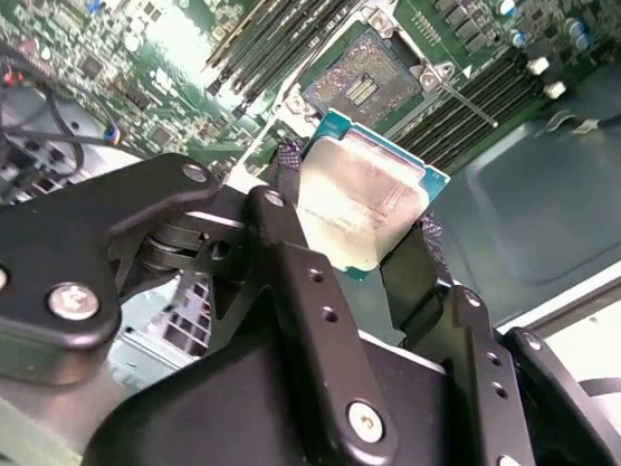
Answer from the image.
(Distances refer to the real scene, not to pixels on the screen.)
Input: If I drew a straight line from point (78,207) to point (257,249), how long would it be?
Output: About 4 cm
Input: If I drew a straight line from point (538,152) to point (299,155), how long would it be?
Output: About 20 cm
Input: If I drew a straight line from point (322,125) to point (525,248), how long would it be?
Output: About 15 cm
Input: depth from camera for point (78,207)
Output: About 8 cm
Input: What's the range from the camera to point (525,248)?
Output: About 23 cm
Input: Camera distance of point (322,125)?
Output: About 13 cm
